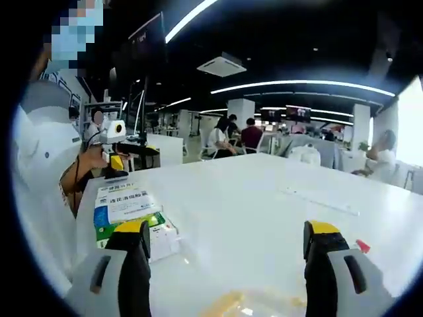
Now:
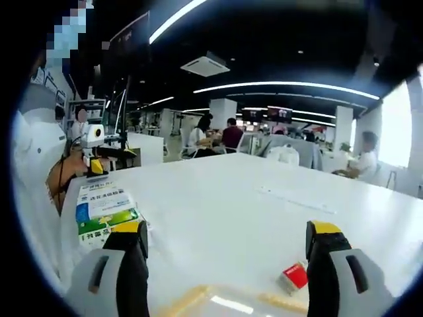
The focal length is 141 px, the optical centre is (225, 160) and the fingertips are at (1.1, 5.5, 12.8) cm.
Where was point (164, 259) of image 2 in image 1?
[191, 264]
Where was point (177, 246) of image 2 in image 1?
[201, 249]
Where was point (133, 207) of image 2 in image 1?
[159, 210]
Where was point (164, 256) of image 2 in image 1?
[192, 261]
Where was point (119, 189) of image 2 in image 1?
[143, 191]
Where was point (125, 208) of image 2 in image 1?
[149, 212]
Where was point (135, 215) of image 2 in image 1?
[161, 220]
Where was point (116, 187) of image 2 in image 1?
[138, 189]
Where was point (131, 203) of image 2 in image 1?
[156, 207]
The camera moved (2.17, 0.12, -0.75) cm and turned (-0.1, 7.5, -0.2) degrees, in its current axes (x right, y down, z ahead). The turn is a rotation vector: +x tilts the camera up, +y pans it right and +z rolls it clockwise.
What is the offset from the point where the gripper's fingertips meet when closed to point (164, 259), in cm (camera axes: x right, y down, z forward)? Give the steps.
In image 1: (191, 264)
Lens distortion: too large to triangulate
Estimated depth: about 16.4 cm
Right of the camera: about -9.5 cm
Down from the camera: about 15.4 cm
From the fingertips = (right, down, depth) - fingertips = (-9.5, 15.4, 16.4) - (1.1, 5.5, 12.8) = (-10.6, 9.9, 3.6) cm
Between the fingers? no
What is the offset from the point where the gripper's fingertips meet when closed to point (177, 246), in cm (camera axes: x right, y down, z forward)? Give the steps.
In image 1: (201, 249)
Lens distortion: too large to triangulate
Estimated depth: about 19.9 cm
Right of the camera: about -8.2 cm
Down from the camera: about 14.6 cm
From the fingertips = (right, down, depth) - fingertips = (-8.2, 14.6, 19.9) - (1.1, 5.5, 12.8) = (-9.3, 9.1, 7.1) cm
Between the fingers? no
